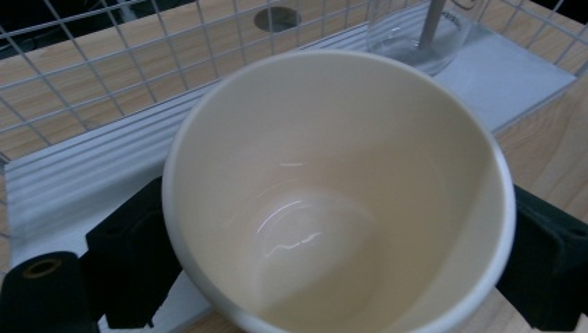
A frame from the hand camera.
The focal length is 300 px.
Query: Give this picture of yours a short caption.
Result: Close-up of an empty cream cup
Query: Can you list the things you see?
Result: Cream cup, clear glass, wire mesh, white board, wooden surface, black gripper
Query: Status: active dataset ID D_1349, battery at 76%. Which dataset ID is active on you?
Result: D_1349
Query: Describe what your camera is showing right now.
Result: An empty cream-coloured cup is right in front of the camera between black gripper parts, with a clear glass, a white board and a wire mesh behind it on a wooden surface.
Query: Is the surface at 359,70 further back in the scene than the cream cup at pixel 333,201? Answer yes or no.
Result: no
